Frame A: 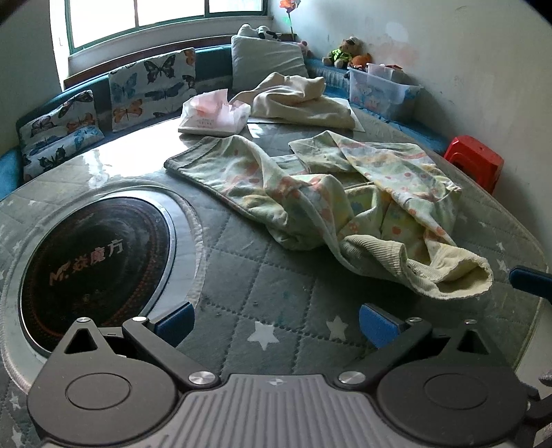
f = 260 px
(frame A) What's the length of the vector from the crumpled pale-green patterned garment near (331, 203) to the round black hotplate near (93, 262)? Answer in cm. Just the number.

26.3

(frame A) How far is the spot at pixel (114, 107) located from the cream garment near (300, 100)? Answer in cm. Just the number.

146.8

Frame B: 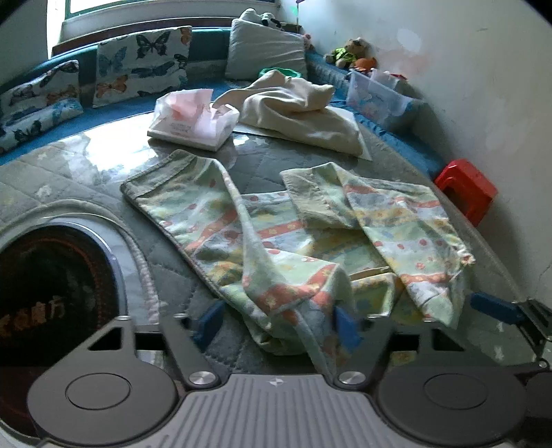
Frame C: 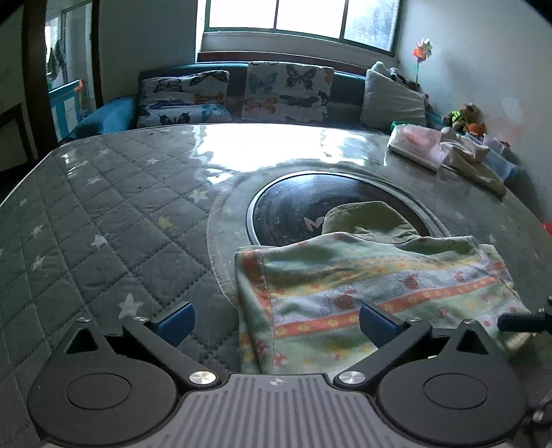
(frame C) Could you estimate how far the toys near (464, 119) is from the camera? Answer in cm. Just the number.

145.6

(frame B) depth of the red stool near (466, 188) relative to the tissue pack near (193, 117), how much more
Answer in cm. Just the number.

64.0

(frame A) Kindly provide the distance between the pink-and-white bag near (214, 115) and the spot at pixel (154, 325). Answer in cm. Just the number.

40.0

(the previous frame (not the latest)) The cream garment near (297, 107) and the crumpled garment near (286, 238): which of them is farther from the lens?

cream garment

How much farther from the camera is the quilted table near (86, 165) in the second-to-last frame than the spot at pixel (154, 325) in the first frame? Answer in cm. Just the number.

18.4

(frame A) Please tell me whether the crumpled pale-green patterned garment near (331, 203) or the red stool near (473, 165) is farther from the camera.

red stool

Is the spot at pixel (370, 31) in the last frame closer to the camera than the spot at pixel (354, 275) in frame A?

no

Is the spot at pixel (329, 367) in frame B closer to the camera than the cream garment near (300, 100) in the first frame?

yes

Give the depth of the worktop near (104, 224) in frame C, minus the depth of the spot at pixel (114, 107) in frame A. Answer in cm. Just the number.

-99.8

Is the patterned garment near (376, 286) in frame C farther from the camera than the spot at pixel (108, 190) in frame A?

no

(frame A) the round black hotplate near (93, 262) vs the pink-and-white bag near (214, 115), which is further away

pink-and-white bag

